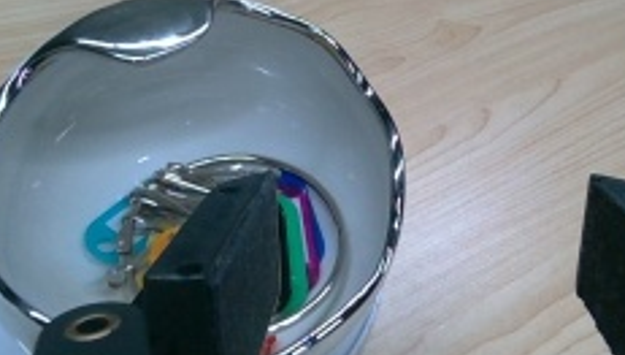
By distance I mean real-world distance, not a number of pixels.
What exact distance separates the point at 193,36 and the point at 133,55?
0.018 meters

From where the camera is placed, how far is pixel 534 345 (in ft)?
0.833

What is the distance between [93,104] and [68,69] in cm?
4.0

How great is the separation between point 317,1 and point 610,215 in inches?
12.67

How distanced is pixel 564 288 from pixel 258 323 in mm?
226

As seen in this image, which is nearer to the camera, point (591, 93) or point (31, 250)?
point (31, 250)

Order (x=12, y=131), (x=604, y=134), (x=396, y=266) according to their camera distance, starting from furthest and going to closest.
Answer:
(x=604, y=134)
(x=396, y=266)
(x=12, y=131)

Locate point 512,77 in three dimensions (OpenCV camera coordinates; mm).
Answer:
(126, -63, 360)

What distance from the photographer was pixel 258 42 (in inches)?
8.76

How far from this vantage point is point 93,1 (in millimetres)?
359

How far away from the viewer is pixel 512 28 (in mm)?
391

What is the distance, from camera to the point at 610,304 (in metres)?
0.088

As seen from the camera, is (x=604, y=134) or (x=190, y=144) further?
(x=604, y=134)

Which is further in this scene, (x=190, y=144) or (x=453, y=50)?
(x=453, y=50)

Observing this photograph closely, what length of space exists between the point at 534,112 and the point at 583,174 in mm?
50

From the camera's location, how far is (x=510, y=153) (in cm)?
32.1

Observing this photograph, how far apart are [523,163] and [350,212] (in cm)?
13.6

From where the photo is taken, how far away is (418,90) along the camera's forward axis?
343 mm

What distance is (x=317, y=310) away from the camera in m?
0.221

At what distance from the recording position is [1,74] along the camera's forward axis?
318mm

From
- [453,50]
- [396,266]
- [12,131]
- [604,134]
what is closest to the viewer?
[12,131]

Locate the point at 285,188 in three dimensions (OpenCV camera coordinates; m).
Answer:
(-0.011, 0.005, 0.249)

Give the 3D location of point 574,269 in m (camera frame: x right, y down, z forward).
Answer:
(0.130, 0.046, 0.279)
